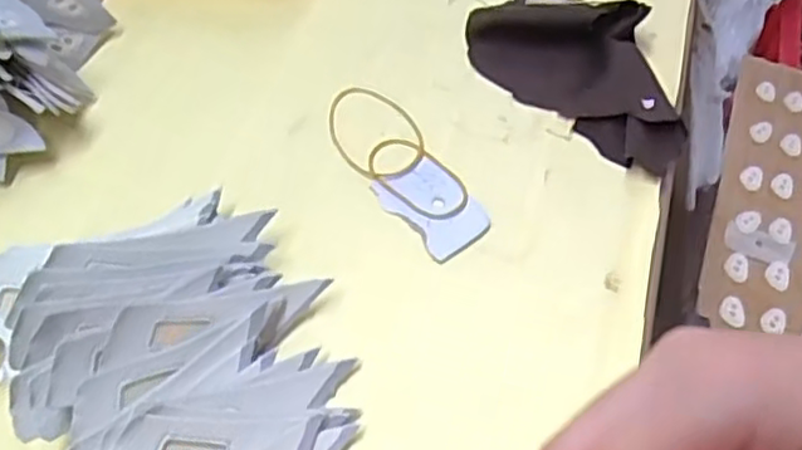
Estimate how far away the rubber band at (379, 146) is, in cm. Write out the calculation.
Edges: (335, 96), (410, 171)
Actual span ≈ 5.3 cm
Span in pixels = √((410 − 335)² + (171 − 96)²) = 106 px
Focal length ≈ 790 px
Distance = focal length × actual span ÷ span in pixels = 790 × 5.3 ÷ 106 = 39.5 cm
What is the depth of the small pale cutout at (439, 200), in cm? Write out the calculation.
Edges: (390, 176), (463, 249)
Actual span ≈ 4.9 cm
Span in pixels = √((463 − 390)² + (249 − 176)²) = 103 px
Distance = focal length × actual span ÷ span in pixels = 790 × 4.9 ÷ 103 = 37.6 cm
